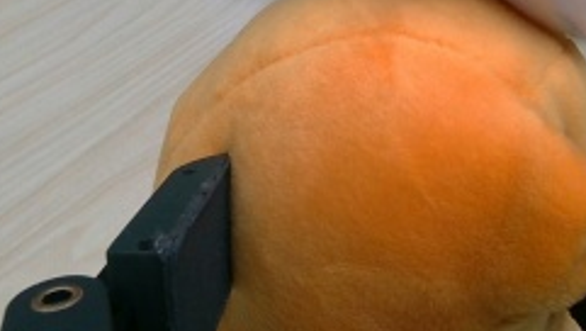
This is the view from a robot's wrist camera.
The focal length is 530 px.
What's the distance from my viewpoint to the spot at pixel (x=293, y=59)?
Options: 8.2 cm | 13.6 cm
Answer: 8.2 cm
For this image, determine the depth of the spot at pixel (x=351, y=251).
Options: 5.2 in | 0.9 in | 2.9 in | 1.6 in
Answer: 2.9 in
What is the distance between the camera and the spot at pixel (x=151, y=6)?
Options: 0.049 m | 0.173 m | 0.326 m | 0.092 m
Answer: 0.326 m
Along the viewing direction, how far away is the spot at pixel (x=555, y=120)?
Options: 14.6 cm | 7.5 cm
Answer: 7.5 cm
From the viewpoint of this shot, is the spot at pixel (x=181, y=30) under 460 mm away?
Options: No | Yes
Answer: Yes
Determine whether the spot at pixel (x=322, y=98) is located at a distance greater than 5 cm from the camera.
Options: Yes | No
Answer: Yes
